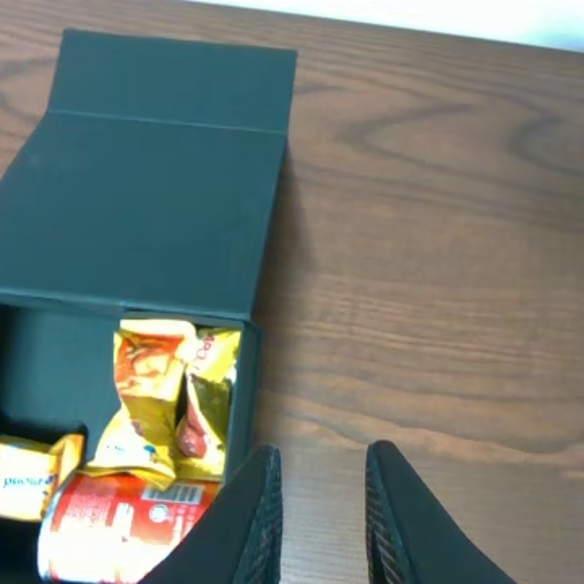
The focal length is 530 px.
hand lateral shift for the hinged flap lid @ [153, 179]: left: 12.4 cm
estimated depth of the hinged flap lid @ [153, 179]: 39.1 cm
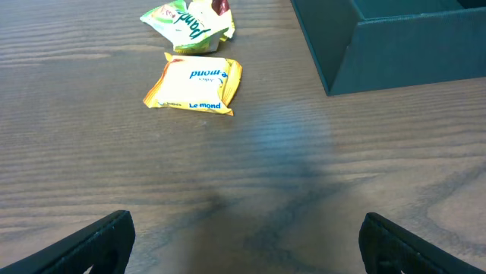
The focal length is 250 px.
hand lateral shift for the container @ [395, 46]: right: 11.3 cm
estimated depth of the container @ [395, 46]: 18.2 cm
